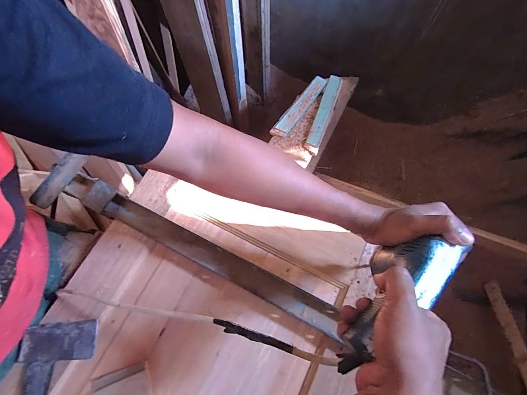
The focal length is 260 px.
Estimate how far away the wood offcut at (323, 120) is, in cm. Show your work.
Edge pixels: (337, 76), (310, 151)
True size: about 23.8 cm
Apparent size = sqrt((337 - 310)^2 + (151 - 76)^2) = 80 px
Distance from the camera = focal length * true size / apparent size = 260 * 23.8 / 80 = 77.3 cm
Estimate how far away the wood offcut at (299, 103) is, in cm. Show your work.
Edge pixels: (323, 78), (276, 135)
True size: about 22.1 cm
Apparent size = sqrt((323 - 276)^2 + (135 - 78)^2) = 74 px
Distance from the camera = focal length * true size / apparent size = 260 * 22.1 / 74 = 77.6 cm
